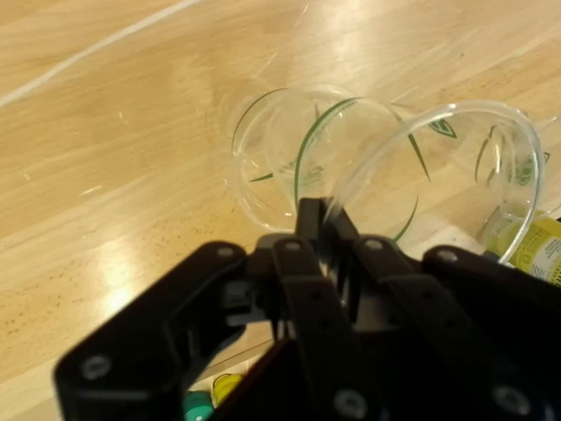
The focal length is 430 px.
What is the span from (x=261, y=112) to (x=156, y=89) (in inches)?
3.37

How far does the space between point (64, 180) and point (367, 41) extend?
0.867 feet

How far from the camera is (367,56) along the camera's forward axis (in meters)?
0.365

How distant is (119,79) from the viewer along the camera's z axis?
293 millimetres

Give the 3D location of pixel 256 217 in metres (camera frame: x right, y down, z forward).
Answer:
(-0.022, 0.007, 0.392)

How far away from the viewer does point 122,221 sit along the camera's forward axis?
1.119 feet

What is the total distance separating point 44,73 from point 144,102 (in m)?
0.067

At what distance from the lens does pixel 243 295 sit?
116 mm

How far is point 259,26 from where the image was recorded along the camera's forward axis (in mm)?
317

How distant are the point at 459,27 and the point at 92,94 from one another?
31.3cm

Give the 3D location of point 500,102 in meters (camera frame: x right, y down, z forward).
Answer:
(0.221, -0.109, 0.451)

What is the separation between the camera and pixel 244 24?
312 millimetres

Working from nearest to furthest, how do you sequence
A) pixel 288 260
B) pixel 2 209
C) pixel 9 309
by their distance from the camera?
1. pixel 288 260
2. pixel 2 209
3. pixel 9 309

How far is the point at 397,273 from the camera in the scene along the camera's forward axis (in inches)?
4.42

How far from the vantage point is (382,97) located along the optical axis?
39.0 centimetres

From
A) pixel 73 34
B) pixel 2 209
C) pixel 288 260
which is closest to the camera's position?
pixel 288 260

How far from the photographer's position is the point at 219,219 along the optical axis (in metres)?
0.378

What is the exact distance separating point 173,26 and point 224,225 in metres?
0.169

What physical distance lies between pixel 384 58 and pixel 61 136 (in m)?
0.267

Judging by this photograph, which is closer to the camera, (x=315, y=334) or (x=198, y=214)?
(x=315, y=334)

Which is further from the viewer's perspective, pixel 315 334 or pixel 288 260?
pixel 288 260

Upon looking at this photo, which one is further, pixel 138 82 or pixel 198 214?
pixel 198 214

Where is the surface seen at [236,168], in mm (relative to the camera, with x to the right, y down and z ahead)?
(-37, -35, 362)
